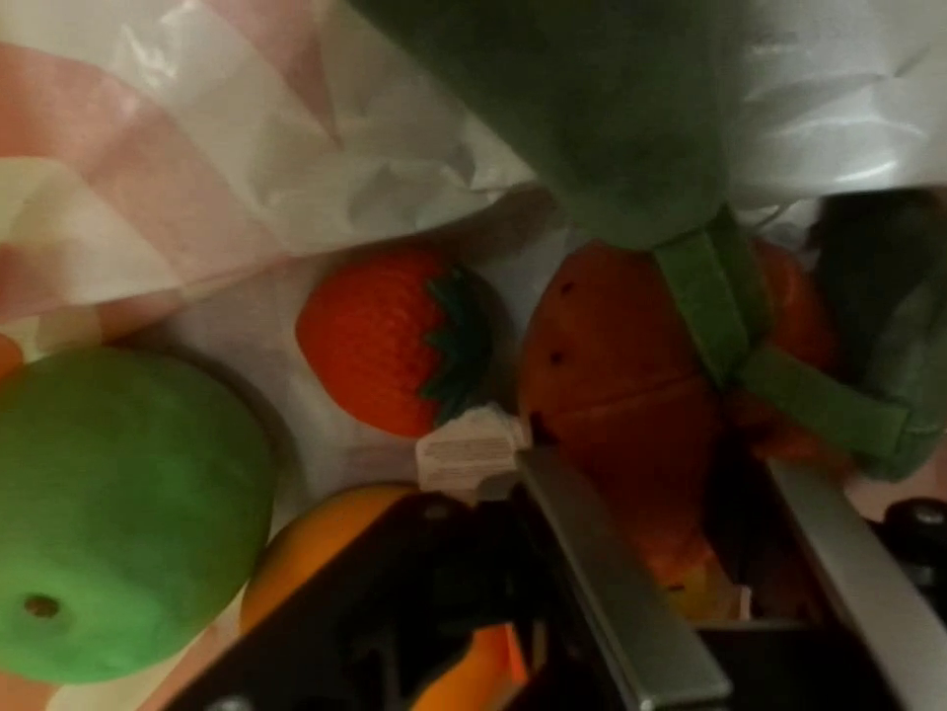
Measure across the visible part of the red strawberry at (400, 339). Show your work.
Real size ≈ 4.5 cm
Opposite edges: (323, 384), (478, 294)
Size in the image = sqrt((478 - 323)^2 + (384 - 294)^2) = 179 px
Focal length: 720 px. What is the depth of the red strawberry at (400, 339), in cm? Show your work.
Distance = focal length * real size / size in the image = 720 * 4.5 / 179 = 18.1 cm
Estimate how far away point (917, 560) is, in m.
0.116
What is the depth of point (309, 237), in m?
0.162
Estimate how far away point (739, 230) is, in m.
0.129
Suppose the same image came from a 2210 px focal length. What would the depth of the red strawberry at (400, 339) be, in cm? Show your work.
Distance = focal length * real size / size in the image = 2210 * 4.5 / 179 = 55.6 cm
